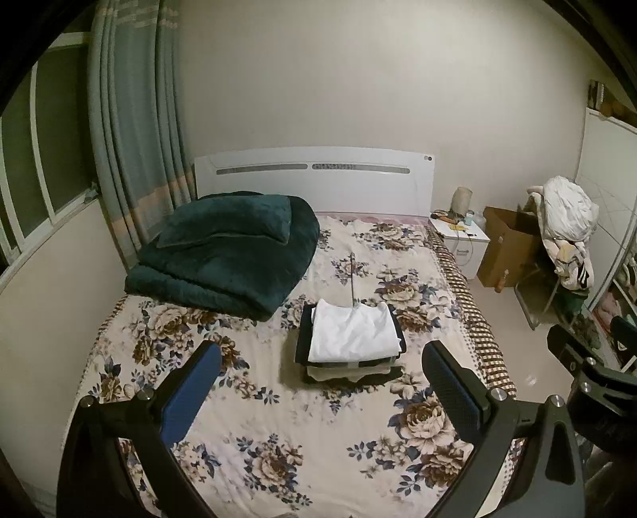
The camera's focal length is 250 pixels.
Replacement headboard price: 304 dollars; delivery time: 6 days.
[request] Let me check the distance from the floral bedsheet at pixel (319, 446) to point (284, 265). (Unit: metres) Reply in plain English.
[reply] Estimated: 0.71 meters.
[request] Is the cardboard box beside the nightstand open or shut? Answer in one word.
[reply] Open
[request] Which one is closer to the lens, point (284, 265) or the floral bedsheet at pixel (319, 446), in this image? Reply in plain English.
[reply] Pretty sure it's the floral bedsheet at pixel (319, 446).
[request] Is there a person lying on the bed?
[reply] No, nobody is.
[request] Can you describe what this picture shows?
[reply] A bedroom with a flower-patterned bed holding a dark green blanket and a small pile of folded cloth, with black gripper parts in the foreground.
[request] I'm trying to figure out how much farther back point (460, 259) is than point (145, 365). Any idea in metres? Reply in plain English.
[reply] 1.05 meters.
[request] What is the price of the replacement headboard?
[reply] The replacement headboard costs 304 dollars.
